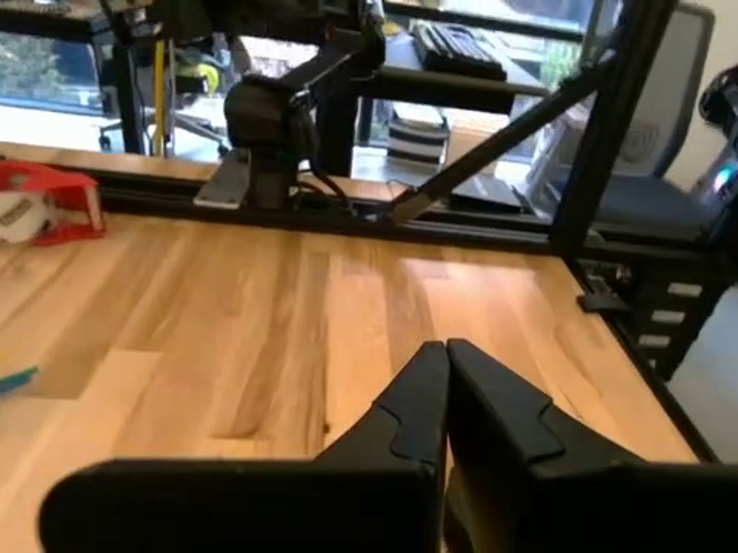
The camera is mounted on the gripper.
measured depth of the spot at <137, 171>: 26.6 in
range to the spot at <216, 421>: 13.6 in
the spot at <425, 160> → the spot at <382, 409> length: 128.2 in
the spot at <382, 409> camera range: 2.8 in
Euclidean the spot at <137, 171>–the spot at <140, 344>: 14.1 in
